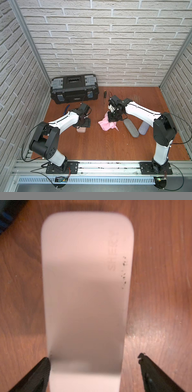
pre-approach TCP alignment for the case located at (86, 282)	0.3 inches to the left and 2.3 inches up
fingers to the case located at (86, 282) forward along the gripper's pointing direction	0.7 inches
